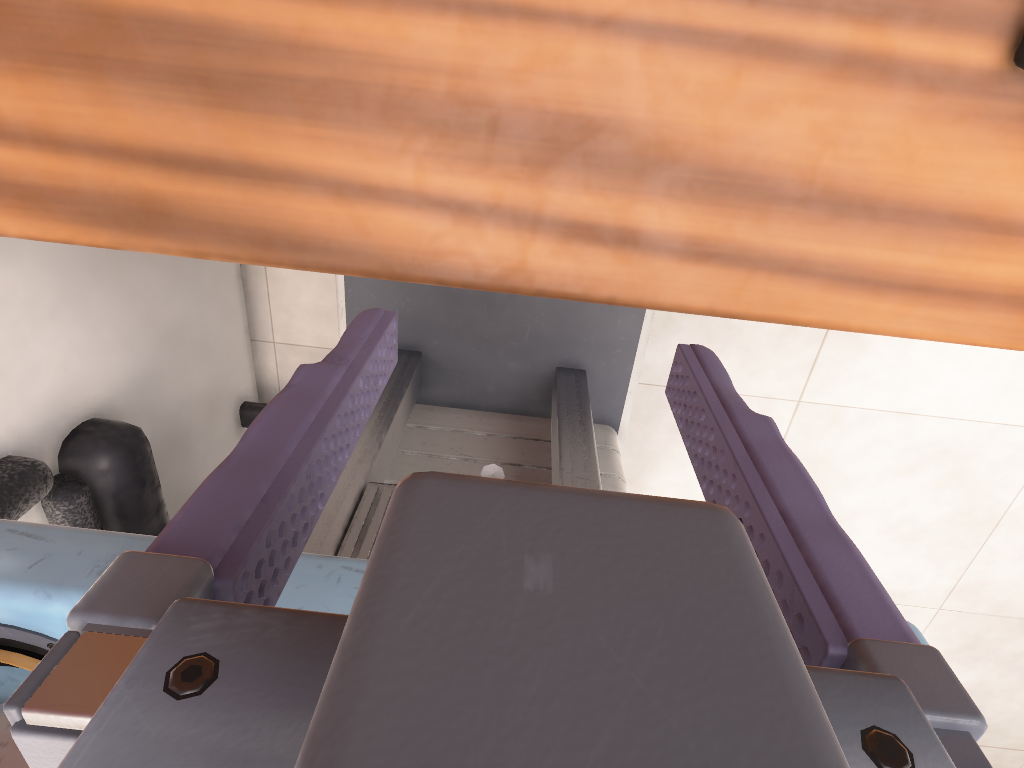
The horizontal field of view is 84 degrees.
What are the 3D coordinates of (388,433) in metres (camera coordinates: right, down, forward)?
(-0.177, 0.071, 0.810)

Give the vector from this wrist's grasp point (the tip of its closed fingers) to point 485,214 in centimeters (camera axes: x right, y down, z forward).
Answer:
(-2.4, -10.3, 20.8)

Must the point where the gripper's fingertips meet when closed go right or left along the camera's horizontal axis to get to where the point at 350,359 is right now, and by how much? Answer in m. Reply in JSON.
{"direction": "left", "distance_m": 0.045}

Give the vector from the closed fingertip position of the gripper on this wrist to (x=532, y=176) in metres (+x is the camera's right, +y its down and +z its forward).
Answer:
(0.006, -0.123, 0.195)

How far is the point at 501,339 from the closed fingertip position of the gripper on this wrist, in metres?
0.845

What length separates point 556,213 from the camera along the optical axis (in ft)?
1.224

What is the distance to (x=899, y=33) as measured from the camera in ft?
1.038

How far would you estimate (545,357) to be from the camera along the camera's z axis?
1023mm

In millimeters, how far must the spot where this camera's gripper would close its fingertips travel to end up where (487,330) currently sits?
841

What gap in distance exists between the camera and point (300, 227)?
386mm

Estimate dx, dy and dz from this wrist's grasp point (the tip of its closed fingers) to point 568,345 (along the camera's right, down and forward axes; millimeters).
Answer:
(94, -59, 841)

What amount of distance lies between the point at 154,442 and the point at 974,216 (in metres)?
1.110

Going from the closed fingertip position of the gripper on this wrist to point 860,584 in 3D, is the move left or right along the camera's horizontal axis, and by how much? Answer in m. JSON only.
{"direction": "right", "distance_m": 0.047}

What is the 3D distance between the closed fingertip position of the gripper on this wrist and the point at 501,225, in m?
0.232

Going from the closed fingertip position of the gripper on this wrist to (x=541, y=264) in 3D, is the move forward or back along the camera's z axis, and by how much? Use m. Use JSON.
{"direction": "forward", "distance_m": 0.222}

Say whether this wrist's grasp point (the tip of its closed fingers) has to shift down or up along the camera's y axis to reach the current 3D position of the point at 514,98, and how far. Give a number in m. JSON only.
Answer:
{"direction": "up", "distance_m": 0.163}

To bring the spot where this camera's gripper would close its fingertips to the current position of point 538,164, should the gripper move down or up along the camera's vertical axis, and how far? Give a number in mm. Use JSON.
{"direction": "up", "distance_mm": 130}

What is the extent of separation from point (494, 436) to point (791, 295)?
0.677 metres

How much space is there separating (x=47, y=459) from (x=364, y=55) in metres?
0.726

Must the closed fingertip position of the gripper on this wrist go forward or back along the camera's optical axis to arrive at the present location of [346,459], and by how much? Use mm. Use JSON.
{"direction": "back", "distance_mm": 42}
